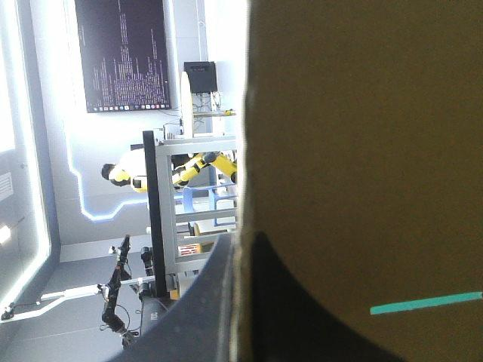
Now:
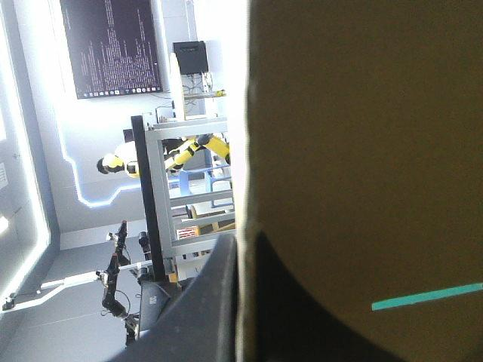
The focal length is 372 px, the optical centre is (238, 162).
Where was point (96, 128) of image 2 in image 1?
[104, 142]
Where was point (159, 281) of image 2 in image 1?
[160, 297]
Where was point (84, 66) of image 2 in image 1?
[96, 81]
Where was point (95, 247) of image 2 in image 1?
[96, 261]
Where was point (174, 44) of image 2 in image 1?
[185, 63]
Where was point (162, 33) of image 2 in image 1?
[174, 52]
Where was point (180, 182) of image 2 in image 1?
[184, 198]
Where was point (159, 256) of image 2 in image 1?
[162, 271]
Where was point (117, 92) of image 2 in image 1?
[126, 107]
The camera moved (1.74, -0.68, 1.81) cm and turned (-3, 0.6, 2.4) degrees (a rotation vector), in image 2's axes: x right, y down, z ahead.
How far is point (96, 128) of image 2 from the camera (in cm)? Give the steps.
Same point in image 1: (104, 142)
Lens distortion: small
Without the rotation = (104, 142) rotated by (3, -0.6, -2.4) degrees = (98, 128)
Shift in x = 98 − 96 = 2 px, too small to triangulate
Estimated depth ≈ 548.8 cm
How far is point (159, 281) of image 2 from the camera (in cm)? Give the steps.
Same point in image 1: (160, 297)
Lens distortion: small
Without the rotation = (160, 297) rotated by (3, -0.6, -2.4) degrees = (163, 279)
Shift in x = 163 − 159 = 4 px, too small to triangulate
Estimated depth ≈ 193.5 cm
